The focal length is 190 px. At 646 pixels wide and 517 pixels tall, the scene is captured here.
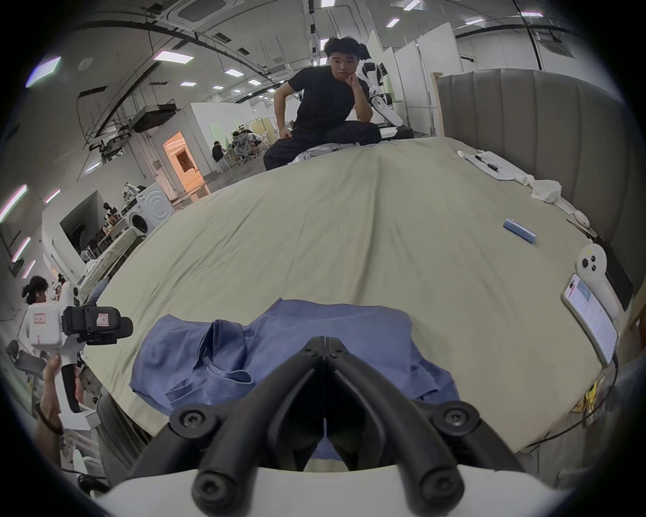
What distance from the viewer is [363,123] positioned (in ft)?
3.38

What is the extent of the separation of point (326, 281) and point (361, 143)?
121.8cm

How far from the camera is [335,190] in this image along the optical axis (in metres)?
0.48

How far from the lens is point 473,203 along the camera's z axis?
0.959 ft

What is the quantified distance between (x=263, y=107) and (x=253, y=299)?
778.8 centimetres

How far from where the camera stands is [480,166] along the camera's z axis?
1.296ft

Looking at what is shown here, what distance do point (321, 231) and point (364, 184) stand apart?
0.21 meters

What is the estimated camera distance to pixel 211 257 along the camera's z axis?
15.58 inches

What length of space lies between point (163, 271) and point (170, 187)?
7605 mm

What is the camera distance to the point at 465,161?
445 millimetres

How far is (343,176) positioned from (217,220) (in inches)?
17.15

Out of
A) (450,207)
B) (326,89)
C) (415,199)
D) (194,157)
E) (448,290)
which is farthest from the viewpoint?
(194,157)

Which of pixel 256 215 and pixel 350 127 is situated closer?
pixel 256 215

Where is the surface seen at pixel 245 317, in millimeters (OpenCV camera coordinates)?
(-106, 80, 241)

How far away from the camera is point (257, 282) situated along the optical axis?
28.8cm

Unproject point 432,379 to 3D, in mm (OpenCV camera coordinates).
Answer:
(89, 98, 119)

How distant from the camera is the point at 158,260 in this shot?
20.08 inches

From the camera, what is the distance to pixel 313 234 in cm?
34.5

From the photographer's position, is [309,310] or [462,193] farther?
[462,193]

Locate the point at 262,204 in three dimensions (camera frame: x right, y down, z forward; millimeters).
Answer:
(-187, -168, 555)

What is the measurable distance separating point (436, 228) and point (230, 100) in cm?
835.6

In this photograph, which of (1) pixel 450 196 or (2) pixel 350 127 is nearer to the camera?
(1) pixel 450 196

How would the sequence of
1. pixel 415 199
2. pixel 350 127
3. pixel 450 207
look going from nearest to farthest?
pixel 450 207
pixel 415 199
pixel 350 127
